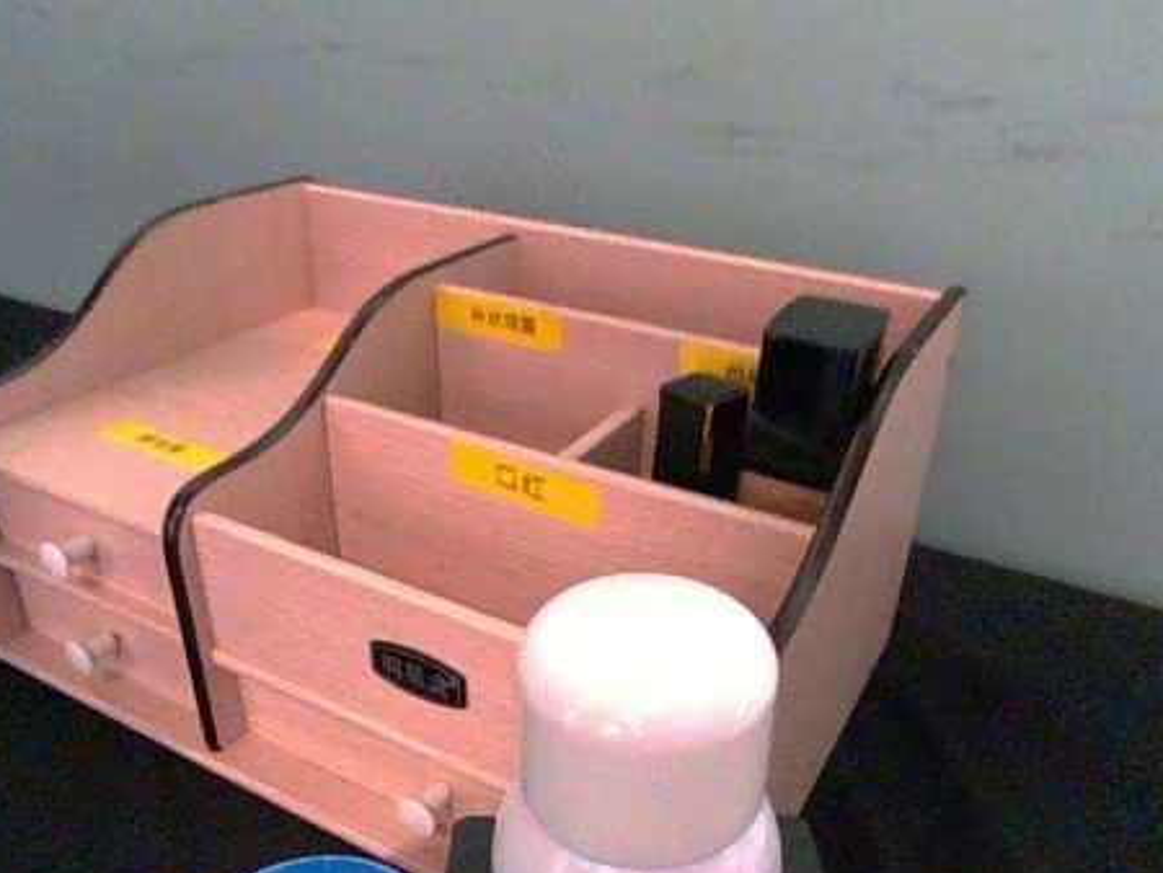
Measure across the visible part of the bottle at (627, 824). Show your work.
Physical span ~ 3.8 cm
Edges: (496, 826), (773, 822)
Span in pixels = sqrt((773 - 496)**2 + (826 - 822)**2) = 277 px
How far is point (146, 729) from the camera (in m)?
0.331
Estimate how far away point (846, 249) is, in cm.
42.5
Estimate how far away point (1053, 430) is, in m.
0.417
